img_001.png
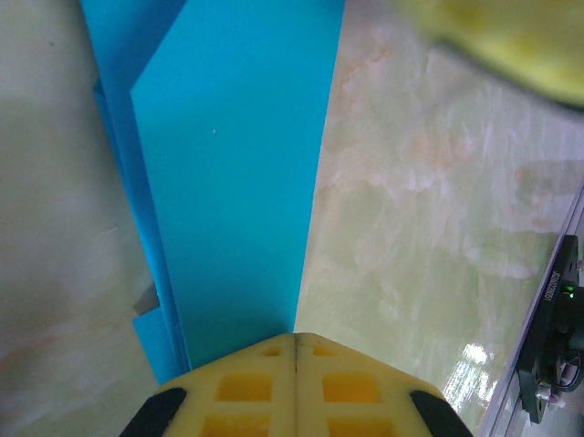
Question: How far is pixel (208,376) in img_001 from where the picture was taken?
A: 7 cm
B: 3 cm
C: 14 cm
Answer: A

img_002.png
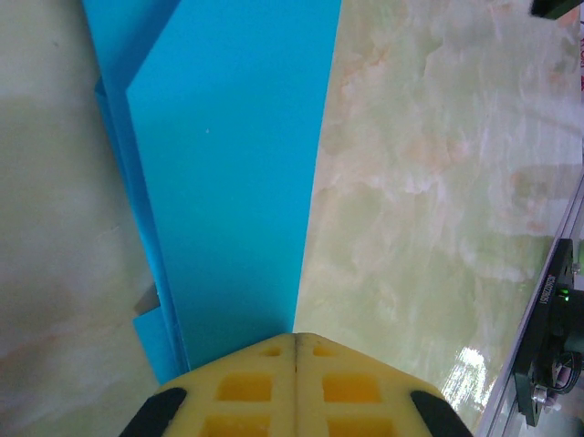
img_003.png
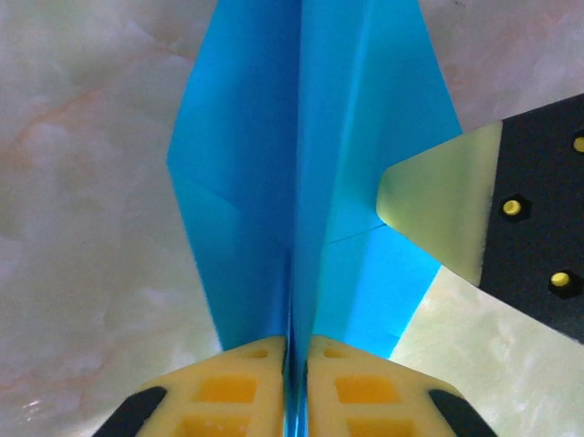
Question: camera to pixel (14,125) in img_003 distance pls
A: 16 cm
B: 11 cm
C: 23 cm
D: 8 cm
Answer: D

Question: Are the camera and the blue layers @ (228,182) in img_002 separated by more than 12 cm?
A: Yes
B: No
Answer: B

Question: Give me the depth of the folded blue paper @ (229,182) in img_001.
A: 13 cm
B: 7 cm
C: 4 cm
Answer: B

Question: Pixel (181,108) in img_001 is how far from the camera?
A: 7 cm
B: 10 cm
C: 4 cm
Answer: A

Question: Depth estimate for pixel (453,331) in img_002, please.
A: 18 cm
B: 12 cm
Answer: A

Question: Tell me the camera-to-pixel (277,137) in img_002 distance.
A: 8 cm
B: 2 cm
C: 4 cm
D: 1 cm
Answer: A

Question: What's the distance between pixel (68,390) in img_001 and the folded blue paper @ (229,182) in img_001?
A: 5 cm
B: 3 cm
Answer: A

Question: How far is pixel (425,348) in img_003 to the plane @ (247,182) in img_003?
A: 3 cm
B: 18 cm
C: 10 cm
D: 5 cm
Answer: C

